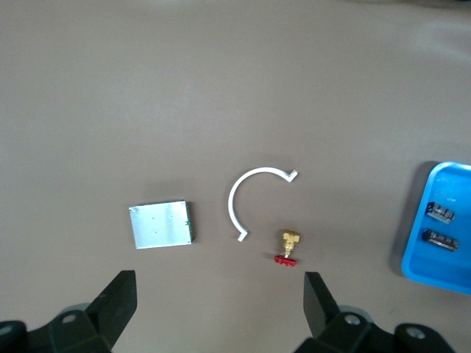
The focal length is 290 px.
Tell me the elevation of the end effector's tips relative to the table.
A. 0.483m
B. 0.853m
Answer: A.
